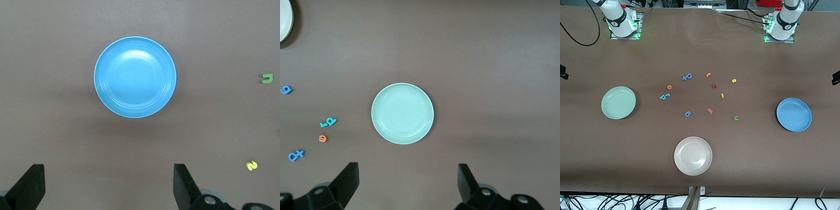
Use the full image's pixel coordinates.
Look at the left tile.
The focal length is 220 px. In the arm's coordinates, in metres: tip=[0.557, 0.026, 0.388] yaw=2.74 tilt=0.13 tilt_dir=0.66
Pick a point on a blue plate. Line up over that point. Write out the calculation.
Blue plate: at (135, 77)
Spot straight below the gripper: (128, 79)
Gap right in the picture: about 0.017 m
Gap up in the picture: about 0.006 m
Picture right, in the arm's axes = (cos(yaw), sin(yaw)) = (cos(2.74), sin(2.74)) = (-0.920, 0.391)
Picture up, in the arm's axes = (-sin(yaw), cos(yaw)) = (-0.391, -0.920)
Move = gap right * picture right + gap up * picture up = 0.017 * (-0.920, 0.391) + 0.006 * (-0.391, -0.920) = (-0.018, 0.001) m
Target = tip + move = (0.557, 0.026) + (-0.018, 0.001) = (0.539, 0.027) m
Distance to move = sqrt((-0.018)^2 + 0.001^2) = 0.018 m
Lined up to begin with (within 0.02 m)? 0.018 < 0.02, so yes
